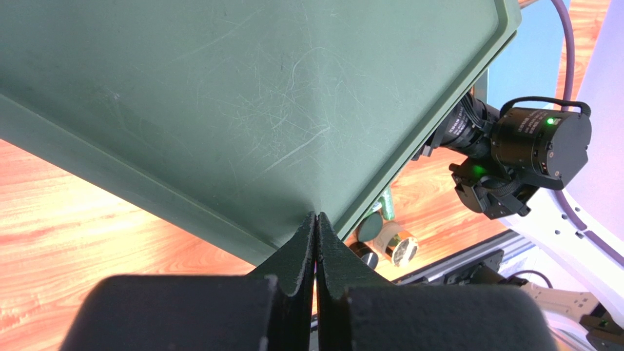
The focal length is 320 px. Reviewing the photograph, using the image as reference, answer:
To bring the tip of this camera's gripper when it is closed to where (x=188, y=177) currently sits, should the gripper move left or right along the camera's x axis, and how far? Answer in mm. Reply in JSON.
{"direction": "left", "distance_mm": 46}

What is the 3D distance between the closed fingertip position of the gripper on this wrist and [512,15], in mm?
144

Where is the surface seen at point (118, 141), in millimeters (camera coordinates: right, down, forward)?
(-63, -12, 101)

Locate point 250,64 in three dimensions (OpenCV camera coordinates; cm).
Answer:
(-2.4, -4.1, 11.3)

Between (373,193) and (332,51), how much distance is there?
0.228 feet

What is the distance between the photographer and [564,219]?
1.079ft

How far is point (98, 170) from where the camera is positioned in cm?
9.7

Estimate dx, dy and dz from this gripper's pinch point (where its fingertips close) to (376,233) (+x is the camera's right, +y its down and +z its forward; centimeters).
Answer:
(9.6, 6.7, 35.0)

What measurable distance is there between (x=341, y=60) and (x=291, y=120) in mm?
32

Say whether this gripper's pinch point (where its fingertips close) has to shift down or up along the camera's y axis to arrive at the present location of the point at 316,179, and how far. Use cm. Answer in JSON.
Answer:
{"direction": "up", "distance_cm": 1.9}

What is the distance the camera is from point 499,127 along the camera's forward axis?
0.286 metres

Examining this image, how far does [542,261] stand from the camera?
88.4 cm

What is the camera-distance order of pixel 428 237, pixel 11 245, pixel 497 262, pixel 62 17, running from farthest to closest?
pixel 497 262
pixel 428 237
pixel 11 245
pixel 62 17

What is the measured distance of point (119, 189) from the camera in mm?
102

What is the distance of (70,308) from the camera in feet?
1.057

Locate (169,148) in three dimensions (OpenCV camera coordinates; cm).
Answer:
(-5.1, -1.0, 10.9)

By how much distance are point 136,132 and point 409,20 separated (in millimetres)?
120

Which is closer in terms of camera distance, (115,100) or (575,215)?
(115,100)

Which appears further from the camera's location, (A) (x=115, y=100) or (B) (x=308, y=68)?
(B) (x=308, y=68)

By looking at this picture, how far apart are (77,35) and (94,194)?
0.838 ft

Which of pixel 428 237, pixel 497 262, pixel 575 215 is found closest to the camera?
pixel 575 215

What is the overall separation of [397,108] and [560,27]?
59.5 cm

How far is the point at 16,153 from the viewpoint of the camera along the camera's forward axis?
256 mm

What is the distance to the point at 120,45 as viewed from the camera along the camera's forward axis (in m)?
0.093

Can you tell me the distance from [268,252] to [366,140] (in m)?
0.068

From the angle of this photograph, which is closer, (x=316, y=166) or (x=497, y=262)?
(x=316, y=166)

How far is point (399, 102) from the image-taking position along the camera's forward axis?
0.496 ft
